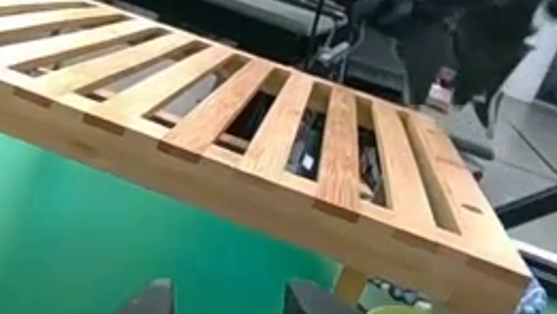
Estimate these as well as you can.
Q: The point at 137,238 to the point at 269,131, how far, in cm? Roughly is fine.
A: approx. 28 cm
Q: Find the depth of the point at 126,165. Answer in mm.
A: approx. 224 mm
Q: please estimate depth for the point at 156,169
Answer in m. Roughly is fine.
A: approx. 0.22 m
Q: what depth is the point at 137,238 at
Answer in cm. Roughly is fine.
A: approx. 53 cm
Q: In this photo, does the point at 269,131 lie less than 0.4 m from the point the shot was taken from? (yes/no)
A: yes
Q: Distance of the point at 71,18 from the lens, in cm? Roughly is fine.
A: approx. 36 cm
